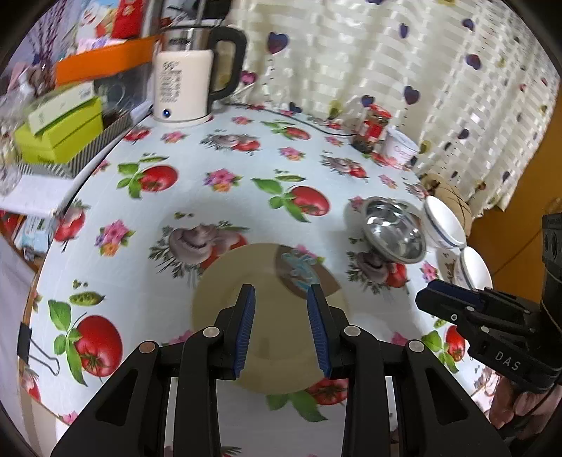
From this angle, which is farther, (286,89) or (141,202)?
(286,89)

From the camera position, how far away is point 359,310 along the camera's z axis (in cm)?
23.8

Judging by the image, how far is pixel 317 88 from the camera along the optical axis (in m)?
0.501

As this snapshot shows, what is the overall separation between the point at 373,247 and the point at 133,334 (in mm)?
324

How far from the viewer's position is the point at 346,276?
0.863 feet

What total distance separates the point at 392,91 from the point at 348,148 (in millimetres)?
271

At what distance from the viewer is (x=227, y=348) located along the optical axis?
7.2 centimetres

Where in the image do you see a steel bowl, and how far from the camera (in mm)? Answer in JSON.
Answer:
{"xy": [392, 235], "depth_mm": 328}

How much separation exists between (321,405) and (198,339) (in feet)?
0.563

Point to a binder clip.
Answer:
(25, 345)

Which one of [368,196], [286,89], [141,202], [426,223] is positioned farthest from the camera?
[286,89]

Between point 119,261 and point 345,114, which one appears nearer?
point 119,261

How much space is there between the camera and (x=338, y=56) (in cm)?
42.0

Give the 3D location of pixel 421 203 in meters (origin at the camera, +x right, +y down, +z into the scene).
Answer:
(0.351, -0.080, 0.448)

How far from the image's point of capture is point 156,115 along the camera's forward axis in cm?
36.8

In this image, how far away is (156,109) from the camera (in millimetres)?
358

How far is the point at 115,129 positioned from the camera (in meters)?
0.322

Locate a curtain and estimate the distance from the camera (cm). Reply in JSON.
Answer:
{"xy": [385, 70], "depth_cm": 42.3}

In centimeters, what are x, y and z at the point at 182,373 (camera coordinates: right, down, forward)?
(-3.1, 4.4, 5.3)

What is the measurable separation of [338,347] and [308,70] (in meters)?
0.597
